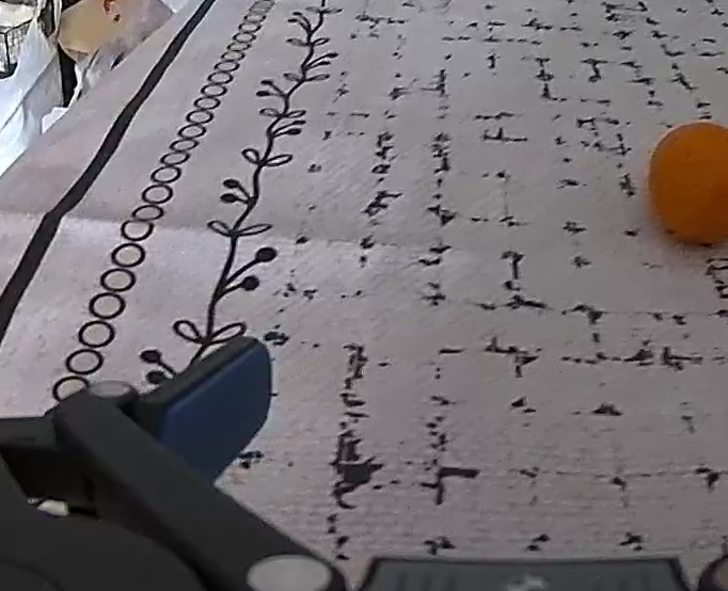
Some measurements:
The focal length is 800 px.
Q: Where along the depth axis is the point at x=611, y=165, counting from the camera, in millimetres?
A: 278 millimetres
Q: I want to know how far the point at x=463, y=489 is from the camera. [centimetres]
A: 18.1 centimetres
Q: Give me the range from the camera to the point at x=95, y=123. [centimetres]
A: 30.6 centimetres
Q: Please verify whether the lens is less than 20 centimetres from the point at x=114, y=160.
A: no
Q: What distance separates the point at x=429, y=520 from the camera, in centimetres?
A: 17.5 centimetres
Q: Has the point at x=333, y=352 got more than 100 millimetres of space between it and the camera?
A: yes
